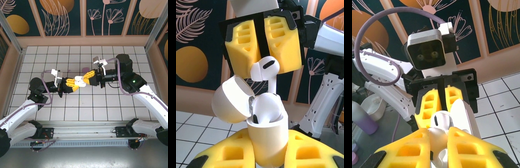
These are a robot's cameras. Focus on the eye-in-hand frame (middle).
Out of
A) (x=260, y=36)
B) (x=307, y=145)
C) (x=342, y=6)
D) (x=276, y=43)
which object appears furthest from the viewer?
(x=342, y=6)

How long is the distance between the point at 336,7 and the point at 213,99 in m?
0.77

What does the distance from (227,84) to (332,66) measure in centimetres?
44.4

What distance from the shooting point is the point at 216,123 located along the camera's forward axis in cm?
69.7

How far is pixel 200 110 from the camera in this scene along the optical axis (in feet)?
2.65

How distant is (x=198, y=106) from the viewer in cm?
80.1

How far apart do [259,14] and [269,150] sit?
141 mm

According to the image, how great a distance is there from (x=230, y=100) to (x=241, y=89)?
0.01 metres

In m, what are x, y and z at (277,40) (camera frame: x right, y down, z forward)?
(0.013, -0.033, 0.114)

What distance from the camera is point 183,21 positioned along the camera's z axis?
2.262 ft

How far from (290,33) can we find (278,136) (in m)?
0.08

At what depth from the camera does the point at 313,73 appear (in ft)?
2.43

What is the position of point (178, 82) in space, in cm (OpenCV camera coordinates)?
(-40.8, -1.0, 77.1)

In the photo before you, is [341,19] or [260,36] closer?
[260,36]

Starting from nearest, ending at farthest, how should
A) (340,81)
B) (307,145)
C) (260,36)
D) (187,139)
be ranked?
(307,145) → (260,36) → (340,81) → (187,139)

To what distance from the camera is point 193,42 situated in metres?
0.71

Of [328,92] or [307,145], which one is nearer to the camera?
[307,145]

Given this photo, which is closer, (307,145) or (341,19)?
(307,145)

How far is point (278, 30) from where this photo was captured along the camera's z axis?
12.5cm

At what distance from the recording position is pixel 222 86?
73 mm

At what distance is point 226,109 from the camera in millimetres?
71

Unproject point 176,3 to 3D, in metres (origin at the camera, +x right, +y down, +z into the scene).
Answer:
(-0.365, -0.352, 0.666)
